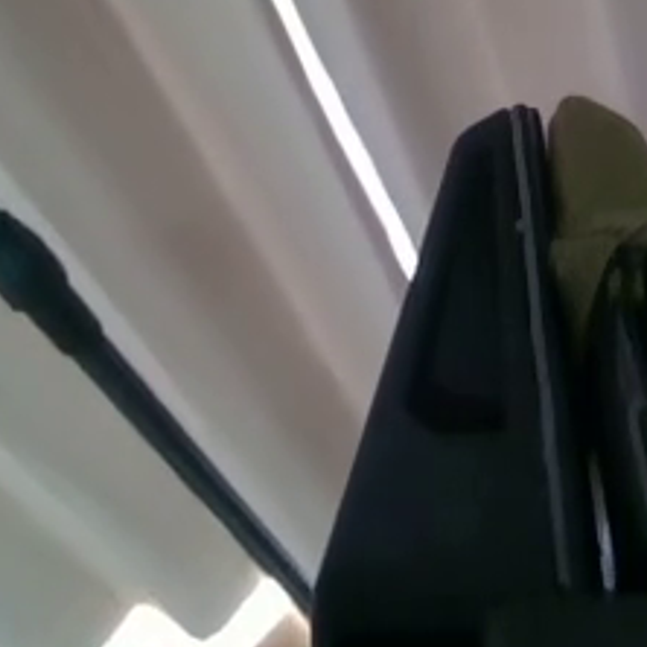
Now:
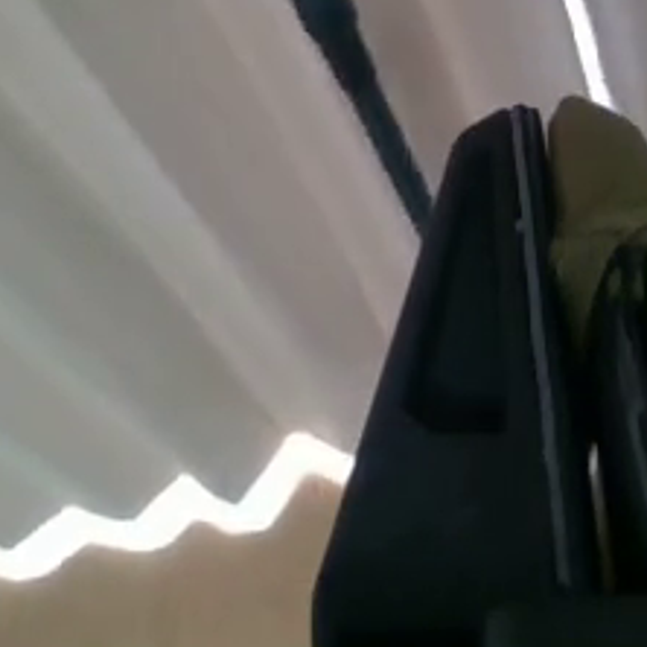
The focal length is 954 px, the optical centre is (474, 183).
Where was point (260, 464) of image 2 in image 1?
[106, 634]
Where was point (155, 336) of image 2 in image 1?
out of view
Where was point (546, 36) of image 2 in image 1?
[358, 230]
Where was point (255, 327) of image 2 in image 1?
[74, 510]
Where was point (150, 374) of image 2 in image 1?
out of view
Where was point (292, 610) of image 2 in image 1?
out of view
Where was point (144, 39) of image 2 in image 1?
out of view
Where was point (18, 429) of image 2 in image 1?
out of view
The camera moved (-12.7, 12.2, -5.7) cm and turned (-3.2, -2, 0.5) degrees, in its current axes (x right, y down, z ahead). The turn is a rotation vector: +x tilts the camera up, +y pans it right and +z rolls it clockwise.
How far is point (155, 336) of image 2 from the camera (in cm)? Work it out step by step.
Match in image 1: out of view, so can't triangulate
Depth ≈ 106.5 cm
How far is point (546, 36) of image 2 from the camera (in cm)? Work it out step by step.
Match in image 1: (358, 230)
Lens distortion: small
Without the rotation = (358, 230) rotated by (3.2, 2, -0.5) degrees = (392, 177)
Disparity in x = 392 - 546 = -154 px
Pixels from centre = 392 - 474 = -82 px
Depth = (focal length × move right - pixels from centre × move ahead) / disparity = (954 × (-12.7) - (-82) × (-5.7)) / (-154) = (-12115.8 - 467.4) / (-154) = -12583.2 / (-154) = 81.7 cm
